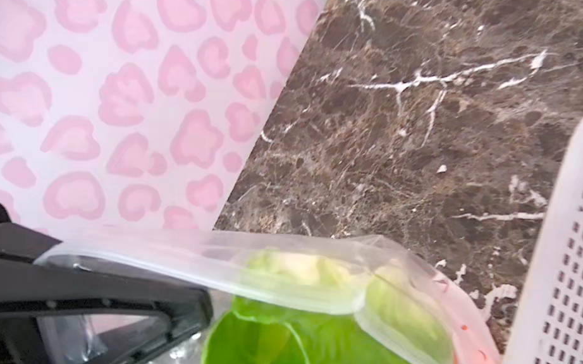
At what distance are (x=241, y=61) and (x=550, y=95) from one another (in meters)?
0.524

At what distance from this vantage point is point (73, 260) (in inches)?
6.80

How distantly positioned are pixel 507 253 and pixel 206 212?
1.808ft

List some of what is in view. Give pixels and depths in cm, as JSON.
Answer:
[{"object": "zipper", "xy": [178, 254], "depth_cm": 17.5}]

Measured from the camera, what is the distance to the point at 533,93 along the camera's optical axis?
396 millimetres

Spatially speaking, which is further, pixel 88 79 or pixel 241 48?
pixel 241 48

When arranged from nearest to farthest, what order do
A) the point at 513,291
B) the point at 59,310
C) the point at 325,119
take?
the point at 59,310
the point at 513,291
the point at 325,119

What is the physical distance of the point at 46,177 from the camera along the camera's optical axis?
0.665 metres

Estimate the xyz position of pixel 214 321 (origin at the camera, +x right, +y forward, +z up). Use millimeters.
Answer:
(-29, 180, -54)

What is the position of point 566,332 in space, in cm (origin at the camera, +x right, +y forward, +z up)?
(17.4, 23.4, -8.9)

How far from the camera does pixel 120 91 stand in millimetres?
694

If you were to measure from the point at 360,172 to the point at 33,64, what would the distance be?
17.00 inches

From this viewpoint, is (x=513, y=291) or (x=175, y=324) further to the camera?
(x=513, y=291)

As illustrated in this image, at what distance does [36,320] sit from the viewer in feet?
0.572

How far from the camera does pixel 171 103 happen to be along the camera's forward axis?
73.2 centimetres

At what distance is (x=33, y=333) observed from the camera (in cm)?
17.2

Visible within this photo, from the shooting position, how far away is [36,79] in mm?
642

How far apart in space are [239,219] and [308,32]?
36.8cm
